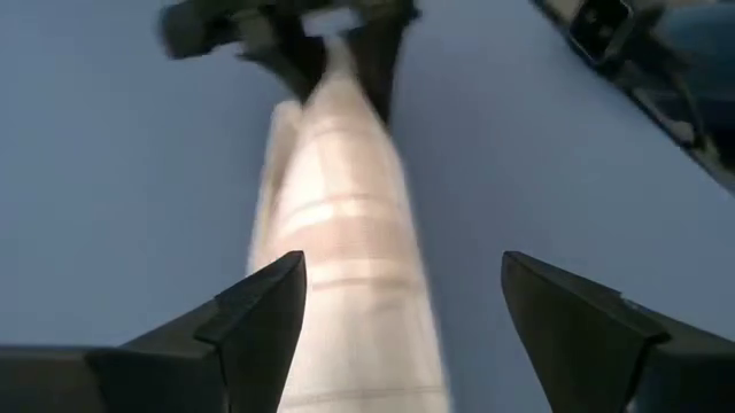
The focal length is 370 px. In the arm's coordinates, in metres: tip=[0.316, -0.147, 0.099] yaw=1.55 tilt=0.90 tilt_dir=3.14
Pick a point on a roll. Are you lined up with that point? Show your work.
Roll: at (346, 264)
Going straight down, the gripper lands at: (398, 327)
Offset right in the picture ≈ -0.023 m
Offset up in the picture ≈ 0.027 m
Picture right, in the arm's axes = (cos(yaw), sin(yaw)) = (cos(1.55), sin(1.55)) = (0.021, 1.000)
Picture up, in the arm's axes = (-sin(yaw), cos(yaw)) = (-1.000, 0.021)
Move = offset right · picture right + offset up · picture up = -0.023 · (0.021, 1.000) + 0.027 · (-1.000, 0.021) = (-0.027, -0.022) m
Target = tip + move = (0.316, -0.147) + (-0.027, -0.022) = (0.289, -0.169) m
Length of the move = √((-0.027)² + (-0.022)²) = 0.035 m
Lined up (within 0.02 m)? 0.035 ≥ 0.02, so no
